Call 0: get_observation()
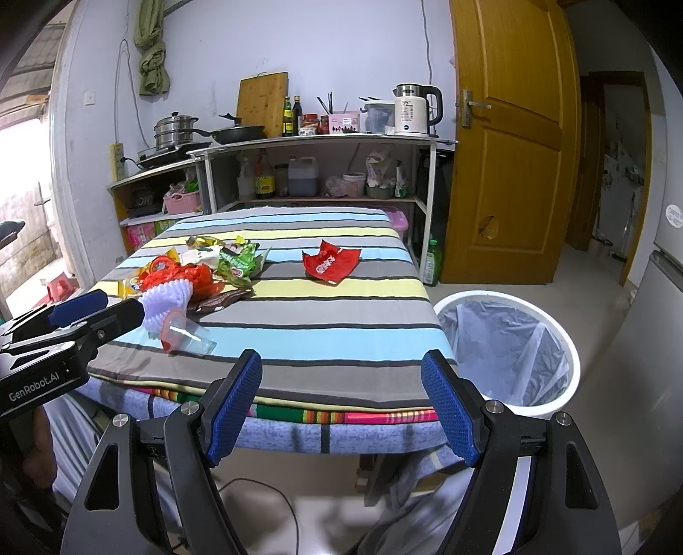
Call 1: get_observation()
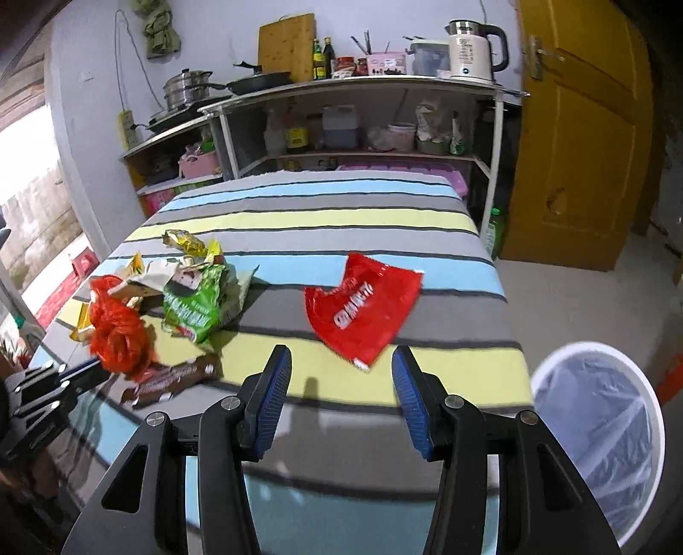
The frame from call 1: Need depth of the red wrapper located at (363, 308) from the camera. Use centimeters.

19.9 cm.

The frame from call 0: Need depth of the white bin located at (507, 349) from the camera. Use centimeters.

39.6 cm.

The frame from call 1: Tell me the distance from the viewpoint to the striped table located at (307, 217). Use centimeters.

33.3 cm.

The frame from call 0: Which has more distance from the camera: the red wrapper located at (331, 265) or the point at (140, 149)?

The point at (140, 149).

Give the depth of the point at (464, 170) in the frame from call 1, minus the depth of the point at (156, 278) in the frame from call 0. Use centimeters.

77.8 cm.

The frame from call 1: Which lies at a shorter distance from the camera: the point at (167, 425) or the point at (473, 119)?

The point at (167, 425).

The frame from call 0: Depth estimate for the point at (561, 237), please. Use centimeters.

114.6 cm.

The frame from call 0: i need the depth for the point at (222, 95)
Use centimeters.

120.0 cm.

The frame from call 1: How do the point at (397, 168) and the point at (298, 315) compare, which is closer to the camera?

The point at (298, 315).

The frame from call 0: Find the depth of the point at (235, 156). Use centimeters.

132.6 cm.

